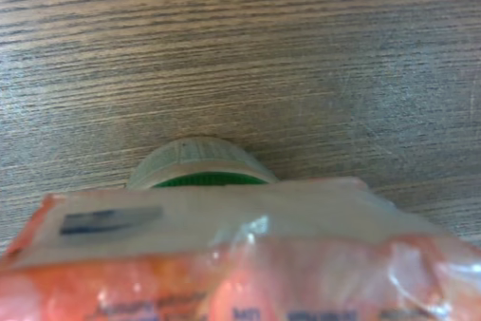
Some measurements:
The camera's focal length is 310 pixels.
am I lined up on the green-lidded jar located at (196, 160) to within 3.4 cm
yes
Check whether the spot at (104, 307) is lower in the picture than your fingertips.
Yes.
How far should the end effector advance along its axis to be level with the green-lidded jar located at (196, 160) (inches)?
1.1 in more.
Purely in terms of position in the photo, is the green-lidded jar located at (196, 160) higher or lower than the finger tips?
The green-lidded jar located at (196, 160) is higher in the photo.
